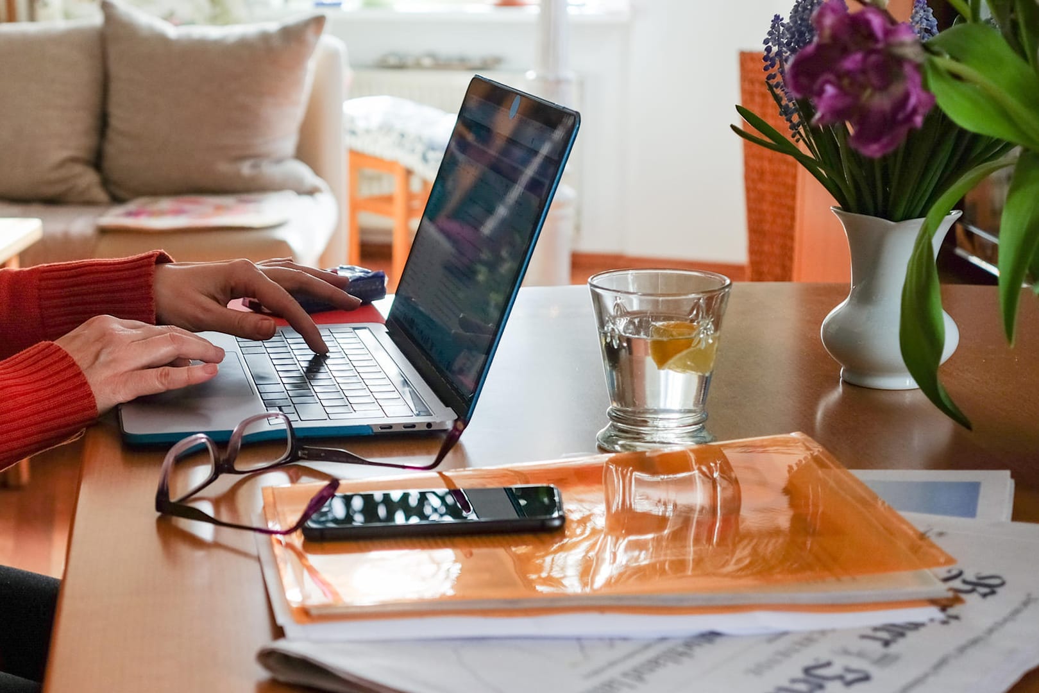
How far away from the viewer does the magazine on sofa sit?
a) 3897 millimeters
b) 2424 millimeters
b)
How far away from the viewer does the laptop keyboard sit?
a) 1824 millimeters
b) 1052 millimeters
b)
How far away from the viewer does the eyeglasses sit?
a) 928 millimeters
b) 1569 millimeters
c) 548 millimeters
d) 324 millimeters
a)
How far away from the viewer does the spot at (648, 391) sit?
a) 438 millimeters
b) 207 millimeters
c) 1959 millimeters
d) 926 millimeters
d)
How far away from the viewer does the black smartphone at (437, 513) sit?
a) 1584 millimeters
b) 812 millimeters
b)
